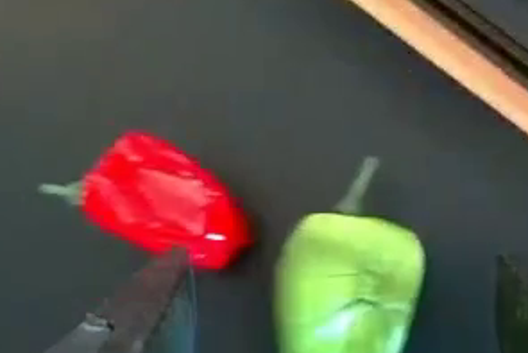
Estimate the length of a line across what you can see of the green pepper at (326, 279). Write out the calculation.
Real size ≈ 2.9 cm
Edges: (277, 266), (415, 304)
Size in pixels = √((415 - 277)² + (304 - 266)²) = 143 px
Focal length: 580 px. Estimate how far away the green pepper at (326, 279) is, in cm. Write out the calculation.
Distance = focal length × real size / size in pixels = 580 × 2.9 / 143 = 11.8 cm
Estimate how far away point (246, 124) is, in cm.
14.5
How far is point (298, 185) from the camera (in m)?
0.14
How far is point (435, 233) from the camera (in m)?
0.13
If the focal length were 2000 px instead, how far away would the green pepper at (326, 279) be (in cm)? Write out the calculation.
Distance = focal length × real size / size in pixels = 2000 × 2.9 / 143 = 40.6 cm
